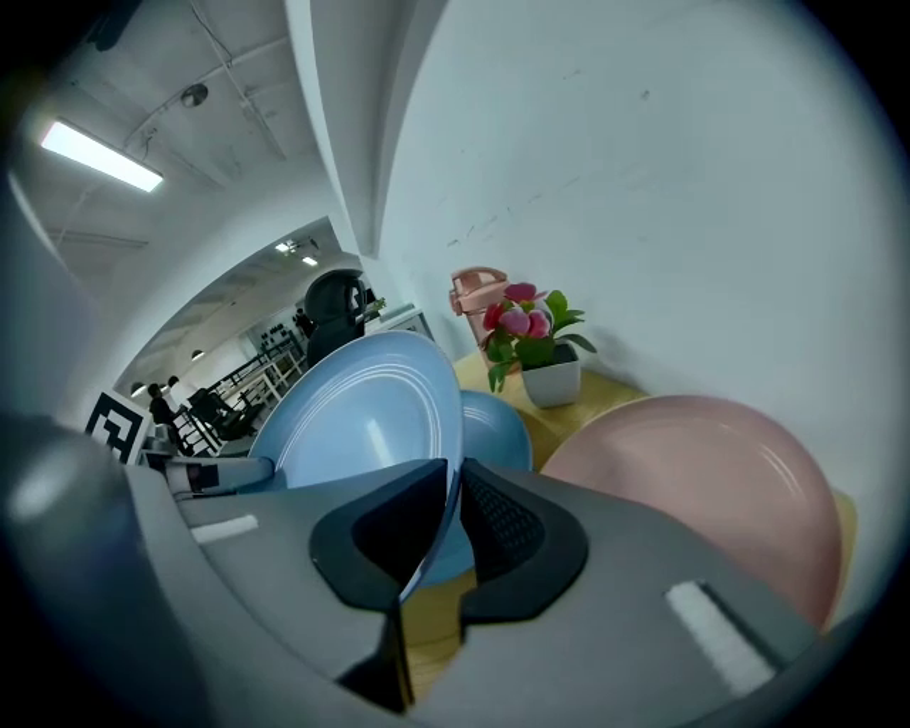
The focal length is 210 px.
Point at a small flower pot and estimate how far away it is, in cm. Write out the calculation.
Position in the image: (550, 386)
Opposite edges: (528, 392), (579, 366)
Size in the image = √((579 - 528)² + (392 - 366)²) = 57 px
Actual size ≈ 6.4 cm
Depth = focal length · actual size / size in the image = 210 · 6.4 / 57 = 23.6 cm
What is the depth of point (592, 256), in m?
0.203
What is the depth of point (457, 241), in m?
0.465
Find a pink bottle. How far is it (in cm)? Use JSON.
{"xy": [475, 286], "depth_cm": 30.6}
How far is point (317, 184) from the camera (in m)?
1.920
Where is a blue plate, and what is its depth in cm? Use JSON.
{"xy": [498, 438], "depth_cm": 22.2}
